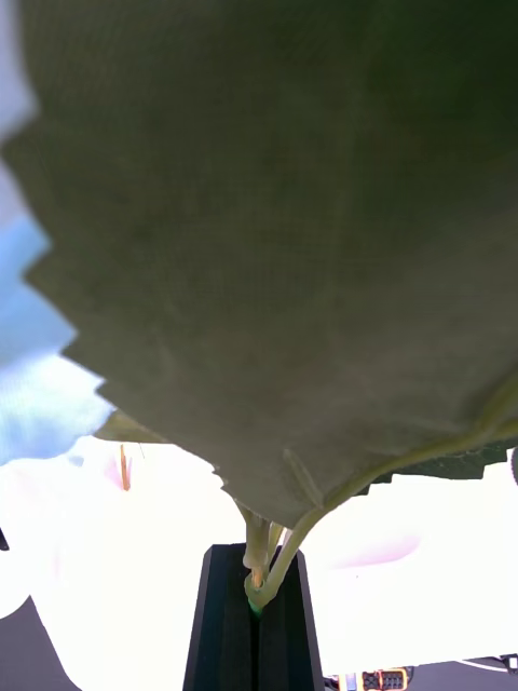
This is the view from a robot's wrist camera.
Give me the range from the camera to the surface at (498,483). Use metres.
Close to 0.347 metres.
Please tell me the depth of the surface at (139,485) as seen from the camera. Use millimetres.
Depth: 366 millimetres.
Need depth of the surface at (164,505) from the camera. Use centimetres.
Looks like 36.6 centimetres.
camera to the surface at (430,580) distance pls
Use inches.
14.7 inches.
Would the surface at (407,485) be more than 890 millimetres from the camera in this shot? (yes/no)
no
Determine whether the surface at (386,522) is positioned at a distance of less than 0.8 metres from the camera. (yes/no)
yes
